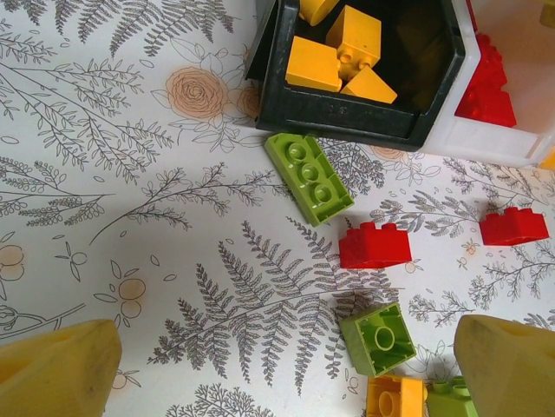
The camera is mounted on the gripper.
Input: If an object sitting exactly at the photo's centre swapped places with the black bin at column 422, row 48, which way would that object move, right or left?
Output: Right.
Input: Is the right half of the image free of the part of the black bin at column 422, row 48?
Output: No.
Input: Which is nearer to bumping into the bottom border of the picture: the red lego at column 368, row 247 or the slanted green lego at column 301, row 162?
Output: The red lego.
